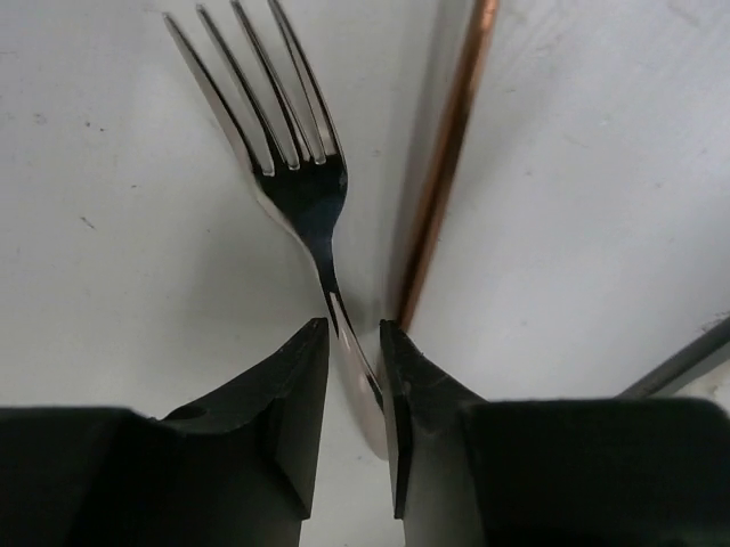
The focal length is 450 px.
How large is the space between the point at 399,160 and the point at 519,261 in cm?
5.4

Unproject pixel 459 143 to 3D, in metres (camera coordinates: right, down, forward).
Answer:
(0.024, -0.036, 0.116)

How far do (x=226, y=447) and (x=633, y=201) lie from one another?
132mm

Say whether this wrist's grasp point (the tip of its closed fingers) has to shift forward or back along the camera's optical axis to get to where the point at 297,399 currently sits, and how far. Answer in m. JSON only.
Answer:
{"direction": "back", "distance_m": 0.050}

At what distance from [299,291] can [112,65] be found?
0.077 meters

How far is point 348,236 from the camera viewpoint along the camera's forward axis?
133 mm

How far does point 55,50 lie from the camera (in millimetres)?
97

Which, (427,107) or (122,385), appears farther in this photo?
(122,385)

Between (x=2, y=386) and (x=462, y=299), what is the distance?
0.560 ft

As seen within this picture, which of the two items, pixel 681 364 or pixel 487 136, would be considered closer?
pixel 487 136

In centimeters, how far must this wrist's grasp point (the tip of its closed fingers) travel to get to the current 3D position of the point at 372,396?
4.5

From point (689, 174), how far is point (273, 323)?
0.136m

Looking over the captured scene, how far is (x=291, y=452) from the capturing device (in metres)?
0.092

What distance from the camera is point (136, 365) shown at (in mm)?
160

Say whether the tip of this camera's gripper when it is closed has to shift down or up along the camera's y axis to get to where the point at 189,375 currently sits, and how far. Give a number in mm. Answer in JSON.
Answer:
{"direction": "down", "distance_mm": 20}

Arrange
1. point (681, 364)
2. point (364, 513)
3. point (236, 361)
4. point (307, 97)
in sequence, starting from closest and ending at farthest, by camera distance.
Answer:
1. point (307, 97)
2. point (236, 361)
3. point (681, 364)
4. point (364, 513)

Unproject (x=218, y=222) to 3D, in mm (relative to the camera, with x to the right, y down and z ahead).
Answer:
(-43, -16, 126)

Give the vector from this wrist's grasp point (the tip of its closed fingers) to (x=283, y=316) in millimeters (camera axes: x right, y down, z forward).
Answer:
(-23, -4, 1)

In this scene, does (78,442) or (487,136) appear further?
(487,136)

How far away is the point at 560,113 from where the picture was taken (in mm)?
114

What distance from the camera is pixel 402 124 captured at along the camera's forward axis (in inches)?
4.42

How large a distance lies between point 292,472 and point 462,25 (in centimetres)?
10.4

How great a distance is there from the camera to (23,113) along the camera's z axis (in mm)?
104

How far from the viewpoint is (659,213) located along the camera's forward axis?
136 mm

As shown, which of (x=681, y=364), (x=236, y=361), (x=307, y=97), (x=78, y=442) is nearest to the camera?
(x=78, y=442)

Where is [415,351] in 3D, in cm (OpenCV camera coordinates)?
(1.2, 1.8, 11.0)

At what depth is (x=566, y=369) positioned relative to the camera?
0.182m
